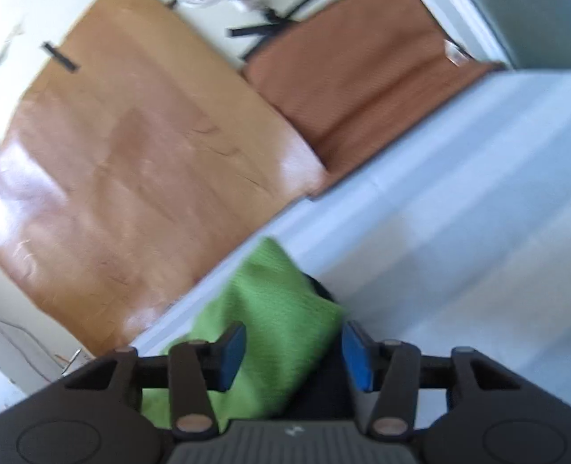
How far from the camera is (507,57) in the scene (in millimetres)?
359

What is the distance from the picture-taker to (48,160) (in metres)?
0.531

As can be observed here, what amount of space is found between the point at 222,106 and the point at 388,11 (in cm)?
31.7

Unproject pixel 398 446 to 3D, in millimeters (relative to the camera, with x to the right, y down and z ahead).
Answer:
(20, 38, 47)

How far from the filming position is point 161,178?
0.519m

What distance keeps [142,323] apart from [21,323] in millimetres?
447

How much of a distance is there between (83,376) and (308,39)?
0.539 metres

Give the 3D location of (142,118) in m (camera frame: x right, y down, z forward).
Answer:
(-0.238, -0.193, 0.495)

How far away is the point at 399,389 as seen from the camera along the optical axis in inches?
2.60

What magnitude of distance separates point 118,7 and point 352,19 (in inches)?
16.41

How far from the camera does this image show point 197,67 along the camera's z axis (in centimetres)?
46.7

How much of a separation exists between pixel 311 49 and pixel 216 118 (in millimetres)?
188

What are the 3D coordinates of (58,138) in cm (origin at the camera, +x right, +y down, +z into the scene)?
(-44.3, -19.1, 51.9)

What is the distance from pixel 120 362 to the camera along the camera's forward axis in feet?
0.249

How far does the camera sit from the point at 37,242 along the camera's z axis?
1.905 ft

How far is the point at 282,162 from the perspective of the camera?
19.95 inches

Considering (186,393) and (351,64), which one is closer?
(186,393)

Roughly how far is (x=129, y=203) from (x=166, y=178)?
0.291 ft

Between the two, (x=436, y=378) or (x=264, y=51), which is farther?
(x=264, y=51)

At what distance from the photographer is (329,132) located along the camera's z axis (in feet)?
1.674

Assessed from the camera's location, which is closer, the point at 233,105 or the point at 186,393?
the point at 186,393
